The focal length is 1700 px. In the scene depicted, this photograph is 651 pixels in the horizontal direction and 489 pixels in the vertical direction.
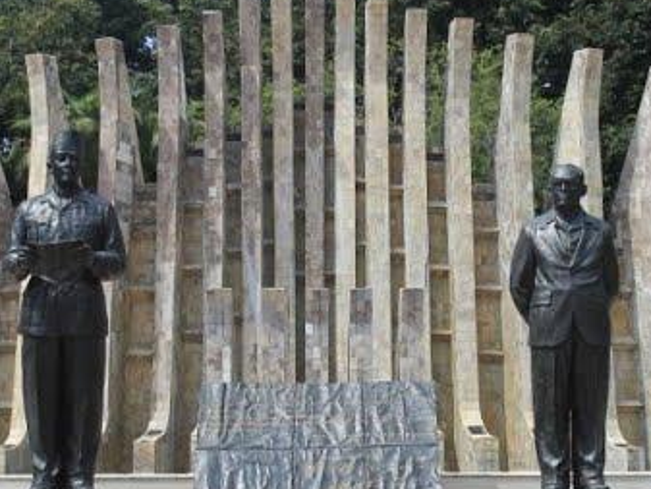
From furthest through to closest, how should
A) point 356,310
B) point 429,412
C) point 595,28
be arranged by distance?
point 595,28, point 356,310, point 429,412

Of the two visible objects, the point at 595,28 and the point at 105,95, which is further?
the point at 595,28

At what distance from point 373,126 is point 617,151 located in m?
17.0

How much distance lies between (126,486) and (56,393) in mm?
2837

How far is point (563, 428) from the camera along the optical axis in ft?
40.3

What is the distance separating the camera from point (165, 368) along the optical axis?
757 inches

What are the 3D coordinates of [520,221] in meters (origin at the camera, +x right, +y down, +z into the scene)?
(2.27, -0.27, 19.75)

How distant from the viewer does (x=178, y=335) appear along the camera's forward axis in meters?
19.9

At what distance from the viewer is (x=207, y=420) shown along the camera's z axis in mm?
15055

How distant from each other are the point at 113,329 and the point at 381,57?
475 centimetres

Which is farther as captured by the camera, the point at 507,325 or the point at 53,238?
the point at 507,325

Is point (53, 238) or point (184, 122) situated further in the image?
point (184, 122)

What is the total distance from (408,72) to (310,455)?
7.52 metres

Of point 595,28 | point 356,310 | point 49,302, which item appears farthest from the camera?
point 595,28

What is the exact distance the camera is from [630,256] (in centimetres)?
1980

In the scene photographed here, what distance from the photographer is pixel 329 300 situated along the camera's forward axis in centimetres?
1889

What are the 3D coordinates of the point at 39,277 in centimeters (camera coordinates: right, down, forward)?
(-203, 23, 1212)

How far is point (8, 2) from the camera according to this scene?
4110 cm

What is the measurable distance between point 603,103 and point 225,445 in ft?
82.1

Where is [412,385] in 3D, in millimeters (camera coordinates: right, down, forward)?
(784, 1272, 15321)

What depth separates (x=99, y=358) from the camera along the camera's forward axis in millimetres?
12153

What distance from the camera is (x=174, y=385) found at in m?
19.3

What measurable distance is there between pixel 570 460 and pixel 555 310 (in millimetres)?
1119
